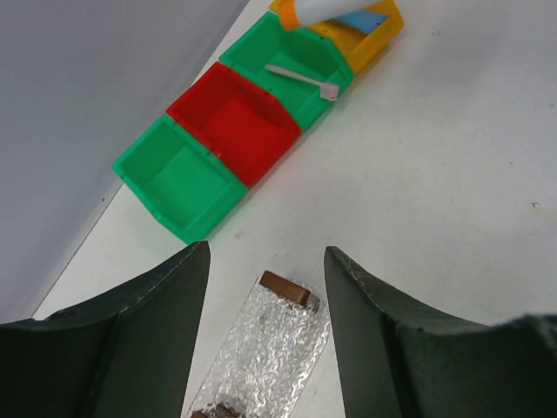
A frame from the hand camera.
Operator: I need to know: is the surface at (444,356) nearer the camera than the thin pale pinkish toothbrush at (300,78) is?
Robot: Yes
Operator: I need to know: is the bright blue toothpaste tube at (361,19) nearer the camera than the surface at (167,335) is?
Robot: No
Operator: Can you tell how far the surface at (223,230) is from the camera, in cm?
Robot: 52 cm
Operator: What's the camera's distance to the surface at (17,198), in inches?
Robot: 20 in
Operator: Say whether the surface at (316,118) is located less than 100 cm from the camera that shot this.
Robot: Yes
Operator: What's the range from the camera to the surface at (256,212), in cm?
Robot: 52 cm
